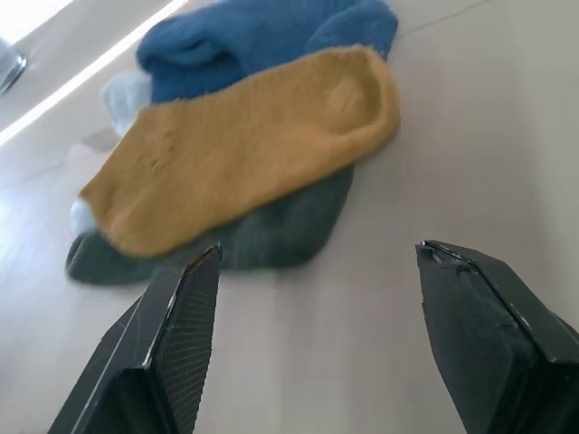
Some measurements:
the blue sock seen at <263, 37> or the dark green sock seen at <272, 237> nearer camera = dark green sock
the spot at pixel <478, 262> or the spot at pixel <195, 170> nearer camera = spot at pixel <478, 262>
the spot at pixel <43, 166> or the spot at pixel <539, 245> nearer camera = spot at pixel <539, 245>
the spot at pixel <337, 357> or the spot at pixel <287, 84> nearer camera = spot at pixel <337, 357>
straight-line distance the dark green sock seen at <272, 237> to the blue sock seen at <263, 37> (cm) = 12.5
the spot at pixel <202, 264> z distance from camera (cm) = 8.6
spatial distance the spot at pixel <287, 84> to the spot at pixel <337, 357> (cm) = 13.3
